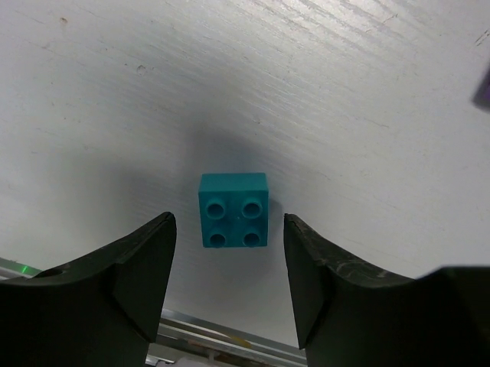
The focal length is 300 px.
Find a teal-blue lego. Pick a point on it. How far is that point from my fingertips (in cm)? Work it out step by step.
Where the fingertips would meet: pixel (228, 220), depth ≈ 14.9 cm
Teal-blue lego: pixel (233, 199), depth ≈ 13.3 cm
Forward = object depth − fingertip depth = 13.3 − 14.9 = -1.6 cm
Right of the fingertips ≈ 0.3 cm
Down from the fingertips ≈ -1.1 cm
Total distance = √(forward² + right² + down²) = √((-1.6)² + 0.3² + (-1.1)²) = 2.0 cm
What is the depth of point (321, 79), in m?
0.131
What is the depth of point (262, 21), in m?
0.121
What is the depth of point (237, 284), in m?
0.183
